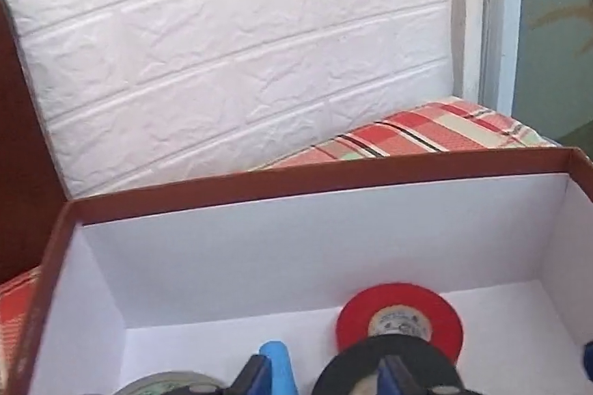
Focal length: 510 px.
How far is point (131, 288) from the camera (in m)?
0.273
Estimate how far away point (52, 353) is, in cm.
19.3
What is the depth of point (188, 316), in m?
0.296
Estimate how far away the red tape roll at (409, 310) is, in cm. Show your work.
Real span ≈ 6.8 cm
Edges: (340, 314), (461, 325)
Span in pixels = sqrt((461 - 340)^2 + (325 - 314)^2) = 121 px
Distance = focal length * real span / span in pixels = 510 * 6.8 / 121 = 28.7 cm
